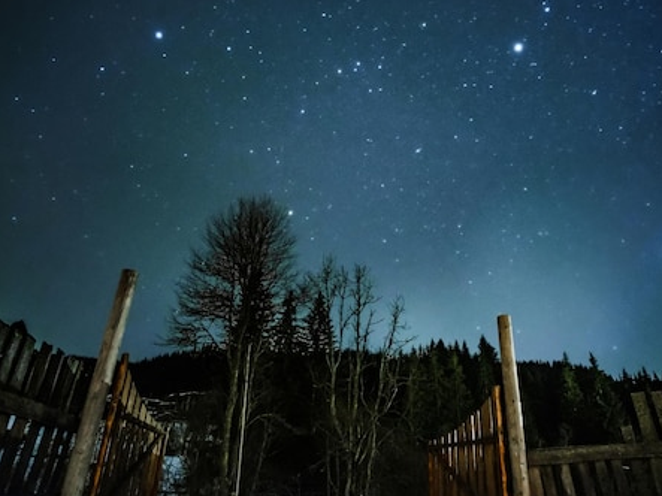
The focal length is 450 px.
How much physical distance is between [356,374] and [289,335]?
3.58m

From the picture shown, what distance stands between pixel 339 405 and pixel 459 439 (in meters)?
15.1

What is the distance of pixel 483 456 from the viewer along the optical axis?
6.33 meters

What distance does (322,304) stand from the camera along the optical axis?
886 inches

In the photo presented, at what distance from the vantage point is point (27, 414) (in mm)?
4011

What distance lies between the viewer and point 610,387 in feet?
162

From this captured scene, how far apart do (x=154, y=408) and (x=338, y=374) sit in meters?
12.1

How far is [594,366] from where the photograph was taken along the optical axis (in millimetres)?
52121

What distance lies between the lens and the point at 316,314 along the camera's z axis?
76.4ft

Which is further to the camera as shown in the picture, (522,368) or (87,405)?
(522,368)

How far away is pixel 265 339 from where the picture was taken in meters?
18.2

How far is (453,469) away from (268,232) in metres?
13.1

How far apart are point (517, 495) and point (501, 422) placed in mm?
856

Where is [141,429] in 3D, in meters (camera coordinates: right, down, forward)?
(-2.86, 2.76, 6.93)

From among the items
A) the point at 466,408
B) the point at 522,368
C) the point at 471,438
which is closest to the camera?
the point at 471,438

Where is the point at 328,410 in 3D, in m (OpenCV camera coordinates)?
(-0.11, 7.76, 21.43)

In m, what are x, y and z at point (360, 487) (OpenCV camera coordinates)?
(1.30, 10.22, 19.13)

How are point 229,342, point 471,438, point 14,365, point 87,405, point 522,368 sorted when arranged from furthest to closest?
point 522,368, point 229,342, point 471,438, point 87,405, point 14,365

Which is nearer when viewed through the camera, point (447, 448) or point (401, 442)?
point (447, 448)

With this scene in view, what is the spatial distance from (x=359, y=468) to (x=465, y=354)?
43310 mm

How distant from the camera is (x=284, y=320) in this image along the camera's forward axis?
19088 mm

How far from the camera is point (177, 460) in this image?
28523 mm

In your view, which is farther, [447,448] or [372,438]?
[372,438]
